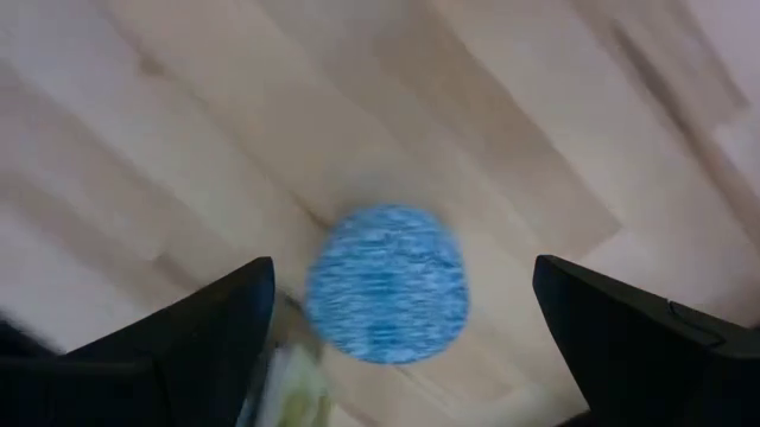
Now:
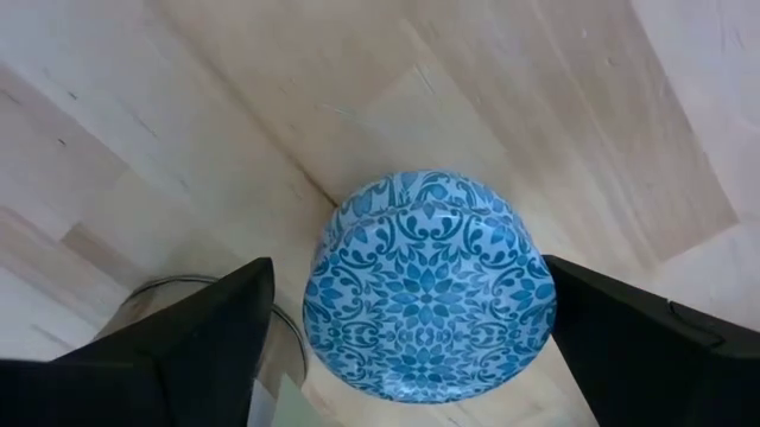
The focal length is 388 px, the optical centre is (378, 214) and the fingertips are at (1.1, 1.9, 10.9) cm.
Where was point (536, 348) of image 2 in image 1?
[459, 319]
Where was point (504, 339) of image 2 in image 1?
[434, 312]
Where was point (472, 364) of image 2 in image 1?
[416, 331]
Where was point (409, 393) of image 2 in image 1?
[377, 354]
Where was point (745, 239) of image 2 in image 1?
[633, 240]
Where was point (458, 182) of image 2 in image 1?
[402, 211]
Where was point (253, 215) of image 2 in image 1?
[272, 237]
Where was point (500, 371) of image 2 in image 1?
[438, 336]
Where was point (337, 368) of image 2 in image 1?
[328, 336]
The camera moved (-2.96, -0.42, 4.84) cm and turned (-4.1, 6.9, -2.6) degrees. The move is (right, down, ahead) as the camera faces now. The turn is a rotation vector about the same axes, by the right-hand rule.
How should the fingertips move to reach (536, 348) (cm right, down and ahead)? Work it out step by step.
In image 1: (459, 319)
Lens distortion: small
Corrected for the turn = (459, 319) rotated by (4.1, -6.9, 2.6) degrees = (406, 291)
Disparity in x = 406 - 536 = -130 px
Pixels from centre = 406 - 378 = 28 px
Depth = (focal length · move right - pixels from centre · move ahead) / disparity = (388 · (-2.96) - 28 · 4.84) / (-130) = (-1148.48 - 135.52) / (-130) = -1284 / (-130) = 9.9 cm
Right of the camera = (x - centre x) · depth / focal length = (536 - 378) · 9.9 / 388 = 4.0 cm
Down from the camera = (y - centre y) · depth / focal length = (348 - 214) · 9.9 / 388 = 3.4 cm
From the fingertips = (right, down, depth) - fingertips = (4.0, 3.4, 9.9) - (1.1, 1.9, 10.9) = (2.9, 1.5, -1.0) cm
Is that point where the fingertips would close? maybe
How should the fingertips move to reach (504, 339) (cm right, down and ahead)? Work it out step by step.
In image 1: (434, 312)
Lens distortion: small
Corrected for the turn = (434, 312) rotated by (4.1, -6.9, 2.6) degrees = (383, 283)
Disparity in x = 383 - 504 = -121 px
Pixels from centre = 383 - 378 = 5 px
Depth = (focal length · move right - pixels from centre · move ahead) / disparity = (388 · (-2.96) - 5 · 4.84) / (-121) = (-1148.48 - 24.2) / (-121) = -1172.68 / (-121) = 9.7 cm
Right of the camera = (x - centre x) · depth / focal length = (504 - 378) · 9.7 / 388 = 3.1 cm
Down from the camera = (y - centre y) · depth / focal length = (339 - 214) · 9.7 / 388 = 3.1 cm
From the fingertips = (right, down, depth) - fingertips = (3.1, 3.1, 9.7) - (1.1, 1.9, 10.9) = (2.0, 1.2, -1.2) cm
Is that point where the fingertips would close? maybe
